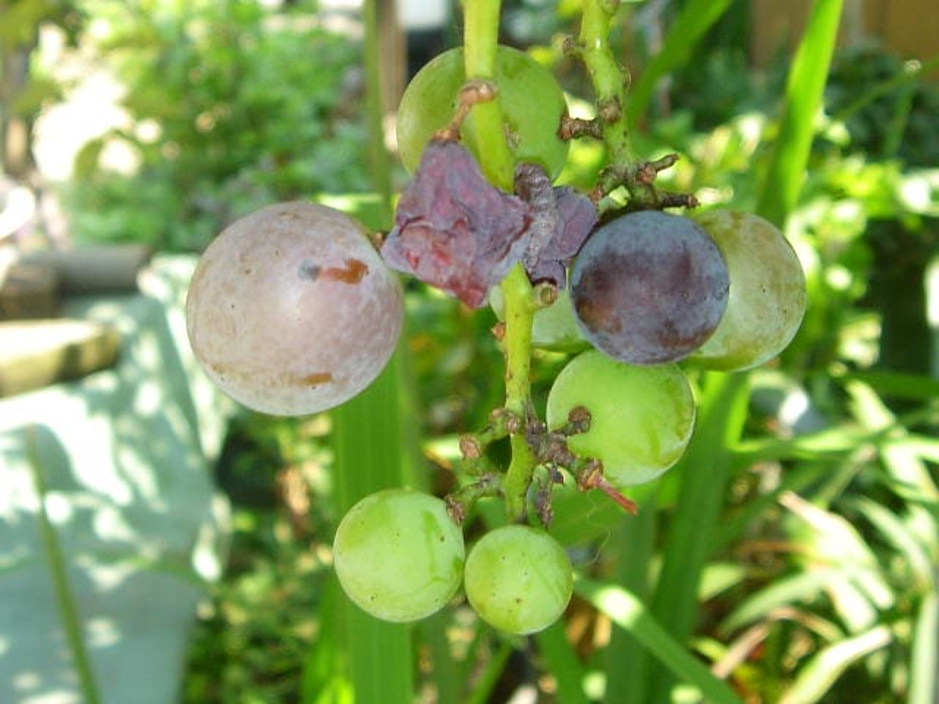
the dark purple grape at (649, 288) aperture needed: 0.5in
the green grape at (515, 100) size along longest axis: 0.6in
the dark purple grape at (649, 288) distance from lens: 4.7in
